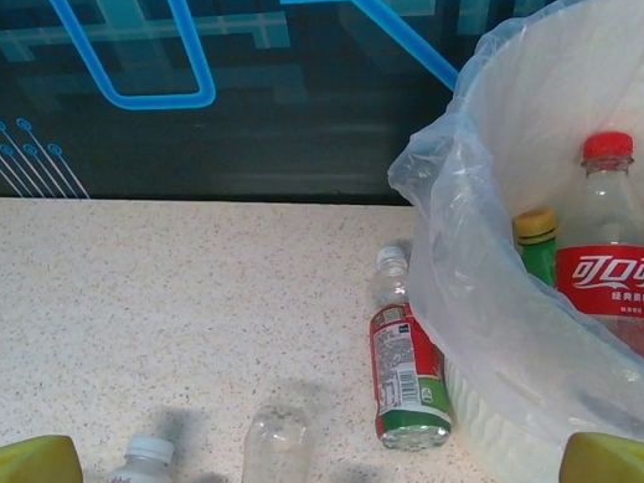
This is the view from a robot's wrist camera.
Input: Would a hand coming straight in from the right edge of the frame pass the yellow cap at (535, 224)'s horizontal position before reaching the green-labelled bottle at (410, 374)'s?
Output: Yes.
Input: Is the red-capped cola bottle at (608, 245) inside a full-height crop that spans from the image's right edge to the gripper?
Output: Yes.
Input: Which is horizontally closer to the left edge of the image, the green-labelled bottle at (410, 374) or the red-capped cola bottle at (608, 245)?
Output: The green-labelled bottle.
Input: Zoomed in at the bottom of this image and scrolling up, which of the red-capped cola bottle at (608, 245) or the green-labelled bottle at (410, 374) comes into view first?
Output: The green-labelled bottle.
